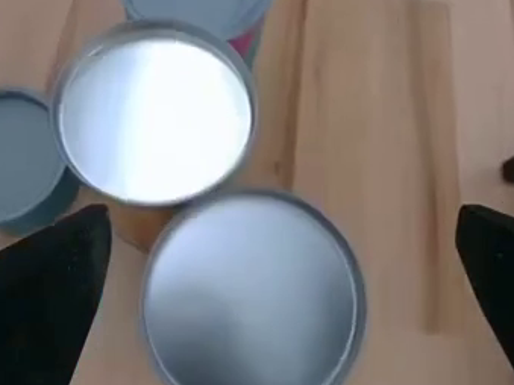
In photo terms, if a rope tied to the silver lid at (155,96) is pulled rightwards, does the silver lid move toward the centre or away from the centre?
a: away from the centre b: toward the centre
b
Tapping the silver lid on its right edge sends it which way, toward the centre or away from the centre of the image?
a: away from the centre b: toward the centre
a
